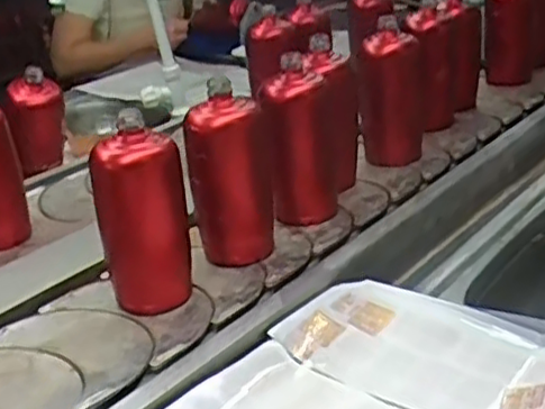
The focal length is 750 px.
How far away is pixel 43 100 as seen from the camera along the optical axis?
1.089 meters

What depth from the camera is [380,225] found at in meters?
0.813

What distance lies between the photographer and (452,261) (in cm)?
80.1

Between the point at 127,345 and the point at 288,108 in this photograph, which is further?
the point at 288,108

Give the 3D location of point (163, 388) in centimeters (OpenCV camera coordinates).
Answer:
(-8.7, 14.6, 59.2)

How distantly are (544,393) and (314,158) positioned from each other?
38.9 centimetres

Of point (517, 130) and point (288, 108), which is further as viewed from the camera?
point (517, 130)

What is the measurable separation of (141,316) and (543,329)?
367 millimetres

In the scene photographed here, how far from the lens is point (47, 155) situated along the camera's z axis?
1134 mm

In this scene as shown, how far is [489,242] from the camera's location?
846mm

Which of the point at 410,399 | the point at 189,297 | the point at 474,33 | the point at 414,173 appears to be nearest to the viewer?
the point at 410,399

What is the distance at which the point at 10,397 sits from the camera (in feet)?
2.072

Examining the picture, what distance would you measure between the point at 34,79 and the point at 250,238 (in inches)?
19.20

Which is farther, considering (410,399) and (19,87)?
(19,87)

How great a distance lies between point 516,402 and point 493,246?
0.330m

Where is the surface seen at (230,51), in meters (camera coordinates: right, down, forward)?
(-0.107, -0.397, 1.928)

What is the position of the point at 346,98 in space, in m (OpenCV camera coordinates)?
(0.090, -0.129, 0.908)

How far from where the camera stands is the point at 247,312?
698 millimetres

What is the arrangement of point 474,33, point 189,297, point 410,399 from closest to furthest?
point 410,399, point 189,297, point 474,33

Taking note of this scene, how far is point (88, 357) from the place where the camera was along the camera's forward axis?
0.662m

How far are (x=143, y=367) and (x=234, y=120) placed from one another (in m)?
0.274

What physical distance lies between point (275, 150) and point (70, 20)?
1257 millimetres

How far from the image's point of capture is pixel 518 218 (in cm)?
85.7
